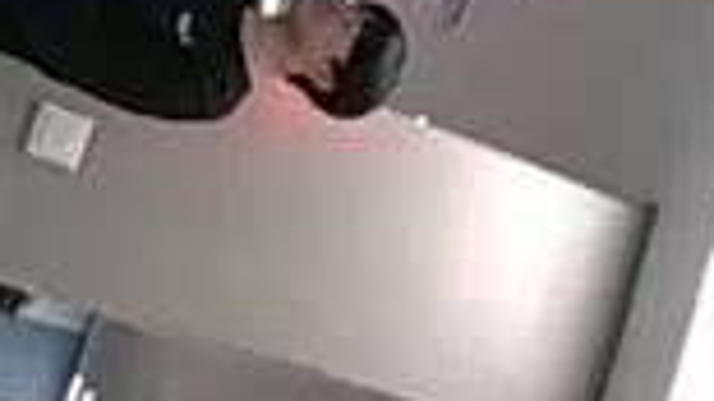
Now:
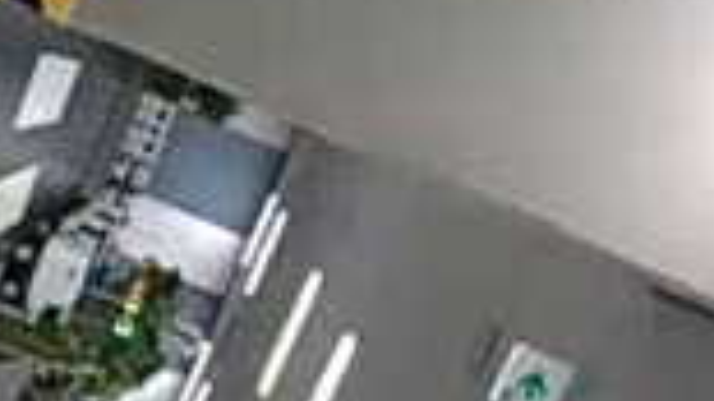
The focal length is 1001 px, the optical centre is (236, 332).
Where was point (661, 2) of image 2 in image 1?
[402, 173]
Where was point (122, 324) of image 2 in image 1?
out of view
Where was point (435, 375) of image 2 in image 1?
out of view
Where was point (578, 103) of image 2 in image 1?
[348, 266]
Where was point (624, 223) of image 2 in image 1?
[406, 369]
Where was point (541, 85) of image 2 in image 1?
[313, 253]
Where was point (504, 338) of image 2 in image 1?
out of view
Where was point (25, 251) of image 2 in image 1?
out of view
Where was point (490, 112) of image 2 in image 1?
[272, 282]
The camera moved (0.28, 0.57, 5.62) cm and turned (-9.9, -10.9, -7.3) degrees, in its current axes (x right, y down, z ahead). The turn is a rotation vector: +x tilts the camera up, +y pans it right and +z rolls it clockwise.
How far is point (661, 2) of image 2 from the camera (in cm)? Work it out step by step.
Match in image 1: (402, 173)
Lens distortion: small
With the camera's turn undone = (402, 173) rotated by (9.9, 10.9, 7.3) degrees = (652, 13)
Shift in y = 13 - 2 = 11 px
Pixels from centre = 13 - 332 = -319 px
Depth = (focal length * move down - pixels from centre * move ahead) / shift = (1001 * 0.57 - (-319) * 5.62) / 11 = (570.57 - (-1792.78)) / 11 = 2363.35 / 11 = 214.8 cm
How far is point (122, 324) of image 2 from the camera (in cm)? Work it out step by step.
Match in image 1: out of view, so can't triangulate
Estimated depth: about 970.0 cm
